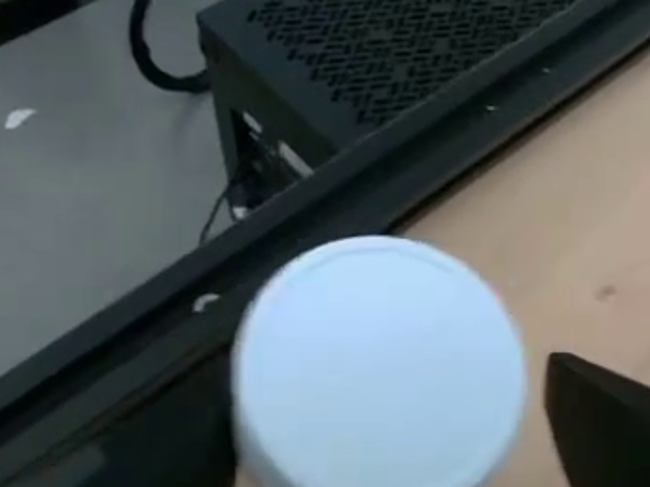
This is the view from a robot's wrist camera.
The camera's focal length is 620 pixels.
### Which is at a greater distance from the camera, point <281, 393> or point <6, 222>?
point <6, 222>

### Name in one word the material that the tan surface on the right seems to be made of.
Wood

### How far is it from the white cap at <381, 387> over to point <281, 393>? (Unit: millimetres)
12

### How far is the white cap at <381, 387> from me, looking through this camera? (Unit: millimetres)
73

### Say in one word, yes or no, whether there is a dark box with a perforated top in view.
Yes

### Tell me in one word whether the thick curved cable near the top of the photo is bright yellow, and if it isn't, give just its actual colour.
Black

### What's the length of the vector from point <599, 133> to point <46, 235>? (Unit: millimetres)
1012

